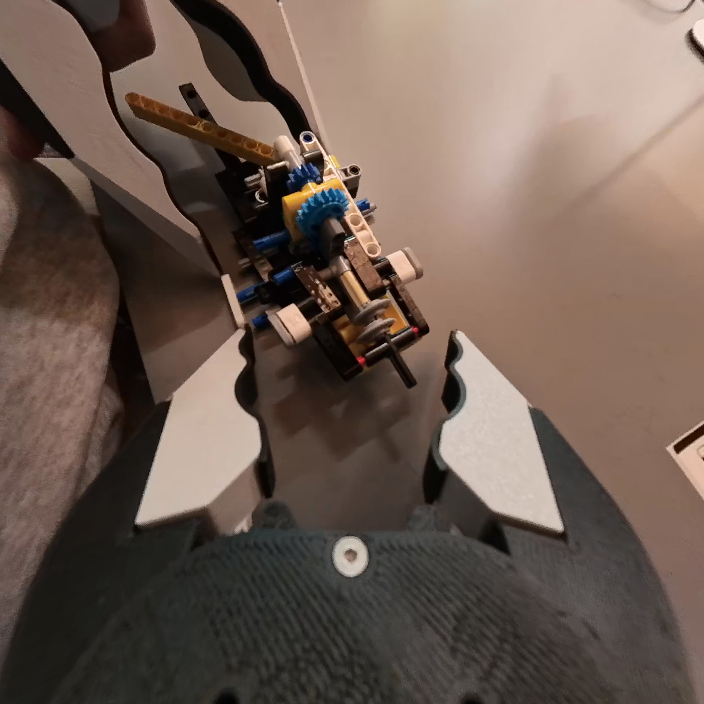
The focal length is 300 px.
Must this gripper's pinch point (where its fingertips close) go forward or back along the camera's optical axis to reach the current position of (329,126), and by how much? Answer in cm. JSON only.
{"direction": "forward", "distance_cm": 4.6}

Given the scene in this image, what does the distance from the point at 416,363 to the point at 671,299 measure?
0.178m

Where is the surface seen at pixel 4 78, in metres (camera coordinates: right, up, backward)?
(-0.102, 0.081, -0.087)

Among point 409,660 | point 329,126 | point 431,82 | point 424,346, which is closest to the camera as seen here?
point 409,660

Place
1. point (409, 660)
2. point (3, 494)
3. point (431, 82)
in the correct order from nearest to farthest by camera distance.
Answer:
1. point (409, 660)
2. point (3, 494)
3. point (431, 82)

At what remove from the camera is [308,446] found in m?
0.141

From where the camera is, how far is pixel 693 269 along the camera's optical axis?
199mm

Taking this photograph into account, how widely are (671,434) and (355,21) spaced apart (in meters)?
0.357

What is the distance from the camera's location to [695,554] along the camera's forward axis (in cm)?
14.7

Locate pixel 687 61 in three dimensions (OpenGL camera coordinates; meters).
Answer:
(0.304, 0.263, -0.268)

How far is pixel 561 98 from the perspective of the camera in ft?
0.767

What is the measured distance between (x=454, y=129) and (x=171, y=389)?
0.814 ft

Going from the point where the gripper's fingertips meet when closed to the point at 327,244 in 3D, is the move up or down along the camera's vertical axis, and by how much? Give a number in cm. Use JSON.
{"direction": "up", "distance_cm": 2.8}

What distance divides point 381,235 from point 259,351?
0.100m

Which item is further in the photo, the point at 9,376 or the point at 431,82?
the point at 431,82

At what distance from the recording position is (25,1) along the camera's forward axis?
3.32 inches

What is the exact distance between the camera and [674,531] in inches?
5.86

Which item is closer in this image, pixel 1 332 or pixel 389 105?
pixel 1 332

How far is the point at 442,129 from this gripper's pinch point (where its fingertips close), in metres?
0.168

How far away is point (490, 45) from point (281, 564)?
1.205 feet

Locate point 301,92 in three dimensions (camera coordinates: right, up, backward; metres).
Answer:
(-0.023, 0.116, -0.132)

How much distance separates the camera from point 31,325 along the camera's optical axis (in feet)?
0.379

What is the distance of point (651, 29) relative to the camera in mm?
276

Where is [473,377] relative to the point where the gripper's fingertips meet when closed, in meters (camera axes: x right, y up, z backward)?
(0.040, -0.023, 0.055)

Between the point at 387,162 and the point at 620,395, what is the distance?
199 mm

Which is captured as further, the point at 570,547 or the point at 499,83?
the point at 499,83

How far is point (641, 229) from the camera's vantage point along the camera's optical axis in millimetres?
205
